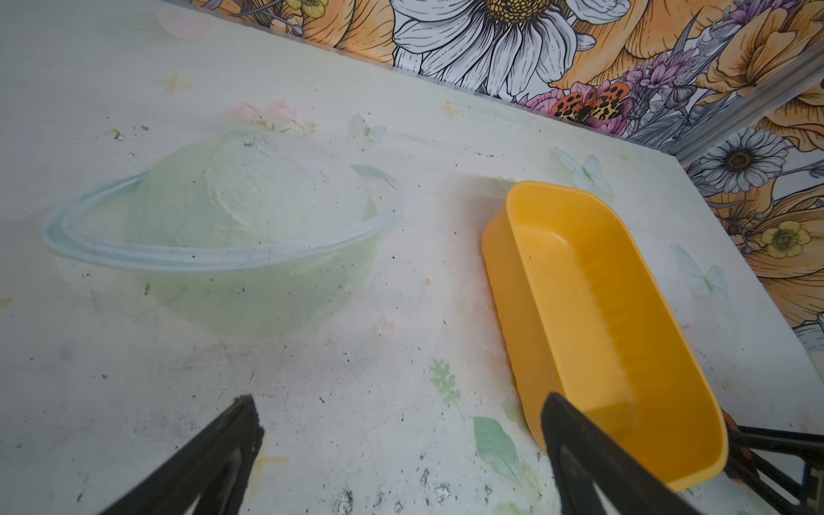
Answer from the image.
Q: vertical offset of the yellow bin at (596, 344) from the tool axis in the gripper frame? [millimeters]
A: down by 143
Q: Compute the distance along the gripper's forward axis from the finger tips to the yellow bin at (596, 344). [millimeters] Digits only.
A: 178
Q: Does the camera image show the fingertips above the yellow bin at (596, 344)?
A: no
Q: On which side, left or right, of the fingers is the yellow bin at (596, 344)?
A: right
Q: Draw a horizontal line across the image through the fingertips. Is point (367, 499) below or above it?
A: below
